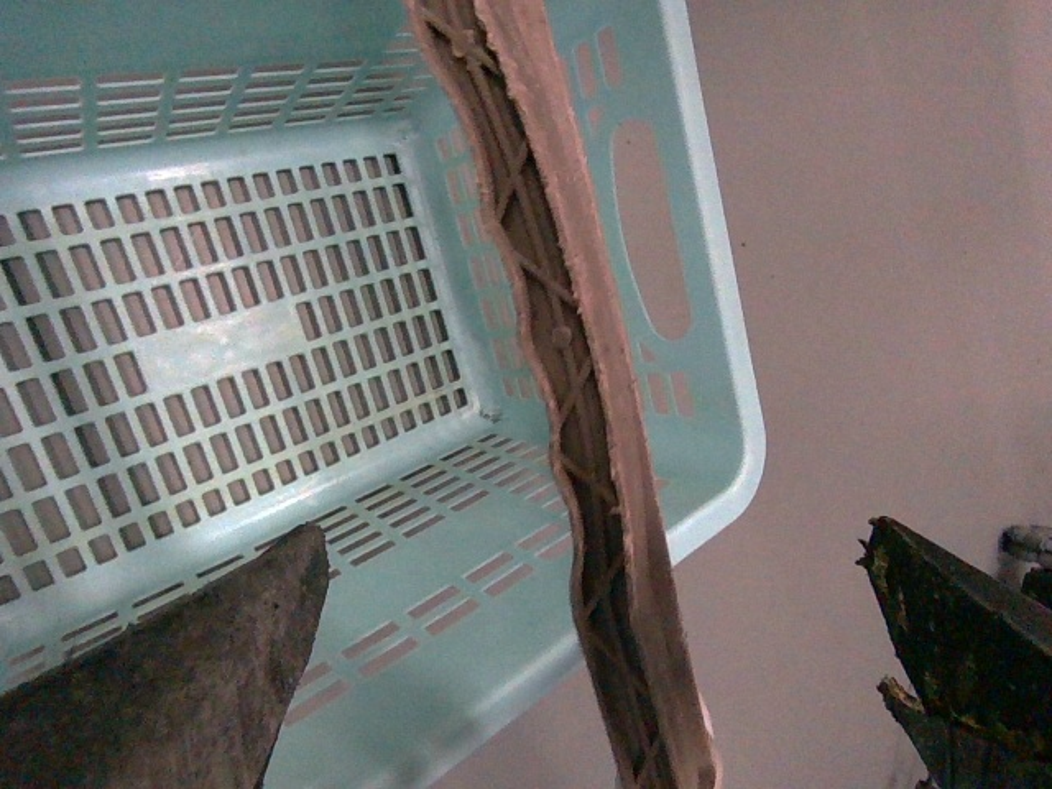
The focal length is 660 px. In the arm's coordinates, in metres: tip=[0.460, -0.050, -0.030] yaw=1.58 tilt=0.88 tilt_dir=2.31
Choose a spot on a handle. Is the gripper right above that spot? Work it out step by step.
Handle: at (576, 413)
Where the gripper would land: (564, 516)
Gap right in the picture: about -0.001 m
Gap up in the picture: about 0.016 m
Picture right, in the arm's axes = (cos(yaw), sin(yaw)) = (cos(1.58), sin(1.58)) = (-0.009, 1.000)
Picture up, in the arm's axes = (-sin(yaw), cos(yaw)) = (-1.000, -0.009)
Move = gap right * picture right + gap up * picture up = -0.001 * (-0.009, 1.000) + 0.016 * (-1.000, -0.009) = (-0.016, -0.001) m
New position = tip + move = (0.460, -0.050) + (-0.016, -0.001) = (0.444, -0.051) m
Distance to move = sqrt((-0.016)^2 + (-0.001)^2) = 0.016 m
Lined up (within 0.02 m)? 0.016 < 0.02, so yes
